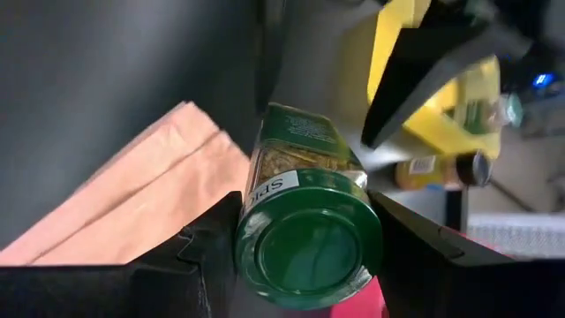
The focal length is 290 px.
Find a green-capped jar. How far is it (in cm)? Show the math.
Location: (309, 247)
Opposite edges: (245, 198), (380, 224)
Span in the image = √((380 − 245)² + (224 − 198)²) = 137 px
Real span ≈ 4.0 cm
Distance = focal length × real span ÷ span in the image = 290 × 4.0 ÷ 137 = 8.5 cm
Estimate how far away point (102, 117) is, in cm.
21.9
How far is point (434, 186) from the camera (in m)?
0.370
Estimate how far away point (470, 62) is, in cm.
13.1
